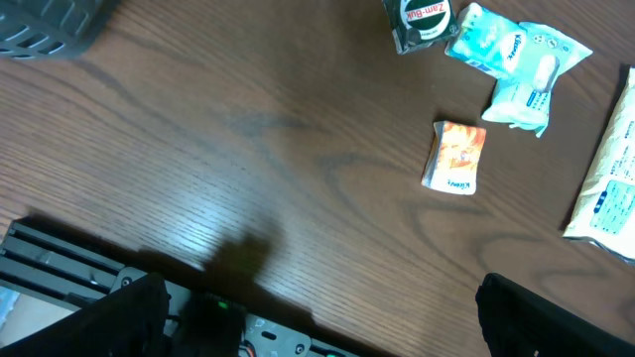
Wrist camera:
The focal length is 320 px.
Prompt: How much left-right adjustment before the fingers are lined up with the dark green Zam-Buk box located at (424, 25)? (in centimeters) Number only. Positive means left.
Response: -11

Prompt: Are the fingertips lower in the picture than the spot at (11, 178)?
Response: yes

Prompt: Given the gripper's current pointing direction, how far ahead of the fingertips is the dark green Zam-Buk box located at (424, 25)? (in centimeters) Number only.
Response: 29

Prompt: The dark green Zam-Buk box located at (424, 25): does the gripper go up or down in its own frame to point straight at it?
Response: up

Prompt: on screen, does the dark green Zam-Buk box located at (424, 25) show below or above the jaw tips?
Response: above

